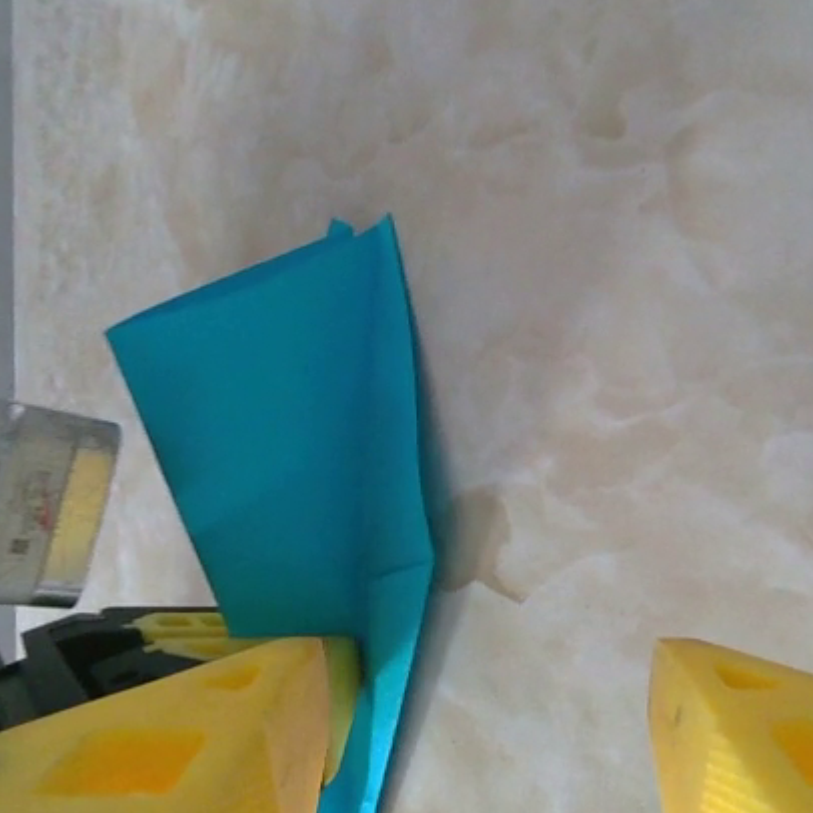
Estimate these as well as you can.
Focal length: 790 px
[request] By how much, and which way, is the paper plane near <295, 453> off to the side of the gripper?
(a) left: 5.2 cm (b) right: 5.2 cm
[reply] a
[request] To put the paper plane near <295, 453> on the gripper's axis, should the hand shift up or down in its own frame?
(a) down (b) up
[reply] a
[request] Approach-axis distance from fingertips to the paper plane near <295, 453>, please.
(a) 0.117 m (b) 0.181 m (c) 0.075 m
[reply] a
